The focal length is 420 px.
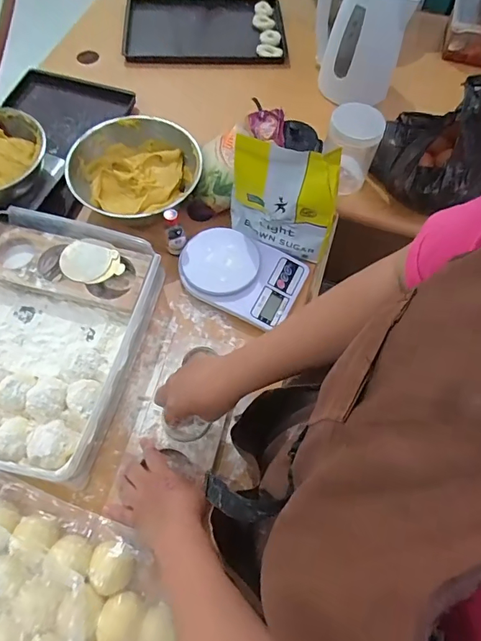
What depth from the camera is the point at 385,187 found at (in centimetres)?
81.6

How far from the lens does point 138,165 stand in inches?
29.26

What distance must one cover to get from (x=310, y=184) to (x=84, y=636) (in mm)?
604

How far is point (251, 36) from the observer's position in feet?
3.401

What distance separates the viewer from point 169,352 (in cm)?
62.8

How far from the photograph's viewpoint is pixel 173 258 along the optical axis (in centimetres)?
71.4

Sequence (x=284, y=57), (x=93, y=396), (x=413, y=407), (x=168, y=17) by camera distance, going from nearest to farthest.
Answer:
(x=413, y=407) → (x=93, y=396) → (x=284, y=57) → (x=168, y=17)

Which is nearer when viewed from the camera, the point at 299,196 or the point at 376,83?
the point at 299,196

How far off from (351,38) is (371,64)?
0.323 meters

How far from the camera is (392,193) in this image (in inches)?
31.68

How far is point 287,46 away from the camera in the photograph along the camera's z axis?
965mm

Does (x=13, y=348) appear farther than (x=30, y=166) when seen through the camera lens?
No

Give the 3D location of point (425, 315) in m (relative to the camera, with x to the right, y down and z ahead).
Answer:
(0.098, -0.003, 0.223)

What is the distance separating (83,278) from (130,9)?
0.843m

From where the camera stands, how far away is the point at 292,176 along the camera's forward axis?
589mm

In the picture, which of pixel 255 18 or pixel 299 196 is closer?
pixel 299 196

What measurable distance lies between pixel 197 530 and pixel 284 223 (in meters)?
0.453

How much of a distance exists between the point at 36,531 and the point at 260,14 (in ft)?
3.856

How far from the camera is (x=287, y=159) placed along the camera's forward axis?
57.3 cm

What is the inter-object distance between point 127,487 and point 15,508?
0.454 ft

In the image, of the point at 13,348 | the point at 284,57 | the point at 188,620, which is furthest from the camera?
the point at 284,57

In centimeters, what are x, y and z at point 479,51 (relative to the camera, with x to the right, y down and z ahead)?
(55.8, -62.8, 98.3)

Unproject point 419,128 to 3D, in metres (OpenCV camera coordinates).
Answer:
(0.306, -0.328, 0.720)
